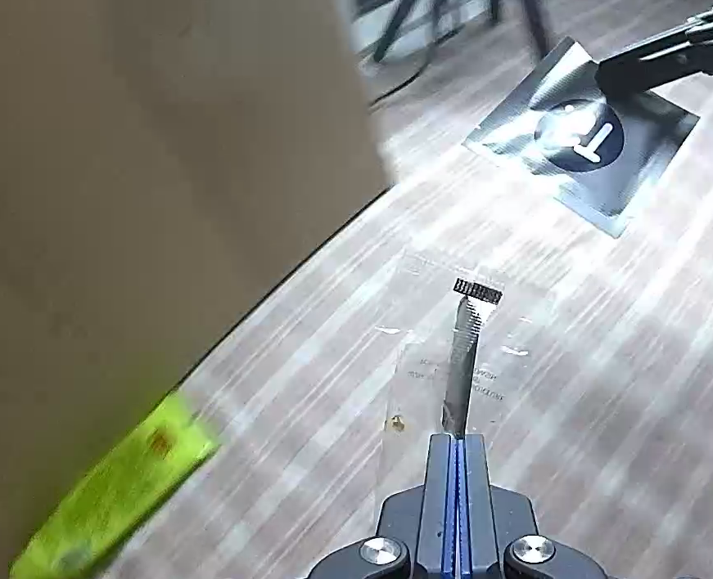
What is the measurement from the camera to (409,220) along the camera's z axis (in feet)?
0.949

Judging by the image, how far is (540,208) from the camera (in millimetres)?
283

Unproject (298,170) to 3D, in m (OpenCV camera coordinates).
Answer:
(-0.032, -0.062, 0.259)

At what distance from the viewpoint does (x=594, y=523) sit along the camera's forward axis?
18.6 cm

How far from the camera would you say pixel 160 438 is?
0.237 m

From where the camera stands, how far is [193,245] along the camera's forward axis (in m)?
0.238

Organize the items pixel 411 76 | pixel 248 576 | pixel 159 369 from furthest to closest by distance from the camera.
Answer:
1. pixel 411 76
2. pixel 159 369
3. pixel 248 576

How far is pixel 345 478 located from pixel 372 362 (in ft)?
0.192

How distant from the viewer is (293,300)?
0.269 metres

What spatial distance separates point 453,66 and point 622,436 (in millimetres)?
304

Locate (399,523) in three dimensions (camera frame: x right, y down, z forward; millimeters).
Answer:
(7, 44, 87)

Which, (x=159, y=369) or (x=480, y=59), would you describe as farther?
(x=480, y=59)

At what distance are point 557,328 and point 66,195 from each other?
0.238m

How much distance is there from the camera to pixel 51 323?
19.8 cm

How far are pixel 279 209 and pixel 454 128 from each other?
14.2 cm

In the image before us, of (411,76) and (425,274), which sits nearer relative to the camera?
(425,274)

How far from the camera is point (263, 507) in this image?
0.699 ft

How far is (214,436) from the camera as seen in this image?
0.768ft

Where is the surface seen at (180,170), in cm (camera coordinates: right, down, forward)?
(-8.1, -5.3, 21.5)

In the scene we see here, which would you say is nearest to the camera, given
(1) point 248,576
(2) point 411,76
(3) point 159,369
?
(1) point 248,576

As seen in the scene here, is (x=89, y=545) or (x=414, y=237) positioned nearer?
(x=89, y=545)

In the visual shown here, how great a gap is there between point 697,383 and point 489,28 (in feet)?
1.161
